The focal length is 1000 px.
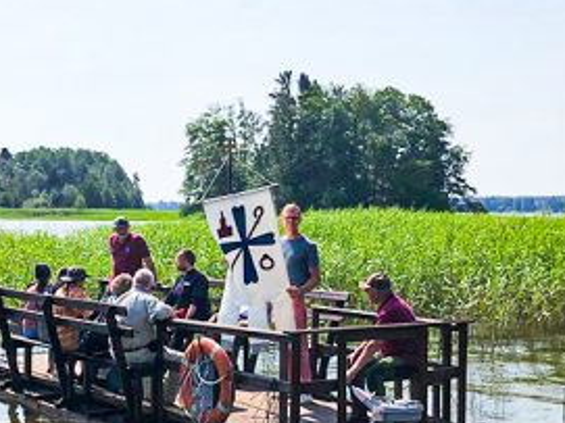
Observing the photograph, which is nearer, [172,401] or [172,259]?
[172,401]

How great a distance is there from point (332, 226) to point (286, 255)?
17.1 m

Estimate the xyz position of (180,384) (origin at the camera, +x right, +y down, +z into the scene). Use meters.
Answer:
(-1.16, 1.96, 11.18)

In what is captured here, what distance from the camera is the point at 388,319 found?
34.0 feet

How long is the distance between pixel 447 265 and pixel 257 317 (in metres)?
11.4

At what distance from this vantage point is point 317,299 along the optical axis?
12.7 metres

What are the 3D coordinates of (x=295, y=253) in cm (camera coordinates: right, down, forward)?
(14, 48, 1152)

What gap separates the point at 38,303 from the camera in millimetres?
13048

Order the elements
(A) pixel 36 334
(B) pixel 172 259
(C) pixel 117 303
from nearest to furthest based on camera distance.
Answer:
(C) pixel 117 303
(A) pixel 36 334
(B) pixel 172 259

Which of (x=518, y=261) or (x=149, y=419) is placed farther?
(x=518, y=261)

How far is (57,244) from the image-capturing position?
2870cm

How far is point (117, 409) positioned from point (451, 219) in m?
20.6

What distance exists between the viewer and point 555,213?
31.0 meters

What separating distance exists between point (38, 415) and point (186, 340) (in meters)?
2.21

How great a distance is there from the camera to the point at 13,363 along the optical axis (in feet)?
44.4

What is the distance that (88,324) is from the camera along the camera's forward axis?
11.3 m

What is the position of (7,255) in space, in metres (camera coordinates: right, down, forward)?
(-7.20, 1.14, 25.57)

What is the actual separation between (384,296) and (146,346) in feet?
8.65

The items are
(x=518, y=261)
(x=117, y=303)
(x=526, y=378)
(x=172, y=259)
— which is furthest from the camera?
(x=172, y=259)

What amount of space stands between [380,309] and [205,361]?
1900 millimetres

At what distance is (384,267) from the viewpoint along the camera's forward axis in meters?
21.1

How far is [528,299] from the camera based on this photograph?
68.2 ft

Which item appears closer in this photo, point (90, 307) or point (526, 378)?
point (90, 307)
